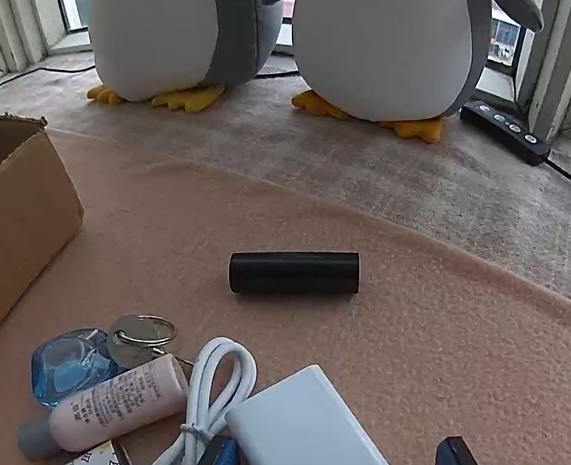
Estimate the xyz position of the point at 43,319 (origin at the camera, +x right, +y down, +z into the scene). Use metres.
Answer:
(-0.119, 0.034, 0.173)

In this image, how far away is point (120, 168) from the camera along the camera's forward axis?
25.5 centimetres

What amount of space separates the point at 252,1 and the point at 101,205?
177mm

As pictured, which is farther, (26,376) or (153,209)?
(153,209)

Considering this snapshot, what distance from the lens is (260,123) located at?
27.8 centimetres

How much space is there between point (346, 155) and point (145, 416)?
7.07 inches

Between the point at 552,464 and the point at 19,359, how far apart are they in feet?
0.76

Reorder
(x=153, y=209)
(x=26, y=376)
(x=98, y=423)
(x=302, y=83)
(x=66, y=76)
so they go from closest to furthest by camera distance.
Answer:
(x=98, y=423)
(x=26, y=376)
(x=153, y=209)
(x=302, y=83)
(x=66, y=76)

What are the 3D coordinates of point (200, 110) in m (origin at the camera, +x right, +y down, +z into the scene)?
(-0.065, -0.096, 0.304)

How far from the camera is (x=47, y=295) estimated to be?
184 millimetres

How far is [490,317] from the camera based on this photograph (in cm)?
15.2

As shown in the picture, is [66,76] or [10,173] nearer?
[10,173]

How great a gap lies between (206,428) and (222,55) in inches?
10.14

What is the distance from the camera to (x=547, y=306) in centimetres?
15.3

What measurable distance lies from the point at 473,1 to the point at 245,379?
228mm

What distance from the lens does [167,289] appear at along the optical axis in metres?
0.18

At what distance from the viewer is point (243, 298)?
16.9 cm

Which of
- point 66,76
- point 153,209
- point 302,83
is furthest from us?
point 66,76

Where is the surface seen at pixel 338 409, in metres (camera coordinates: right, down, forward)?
(0.015, 0.051, 0.110)

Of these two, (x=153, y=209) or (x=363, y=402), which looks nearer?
(x=363, y=402)

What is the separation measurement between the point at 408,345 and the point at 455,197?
101mm

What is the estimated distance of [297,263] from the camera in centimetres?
16.2

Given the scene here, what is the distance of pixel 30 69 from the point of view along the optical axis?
0.54 metres
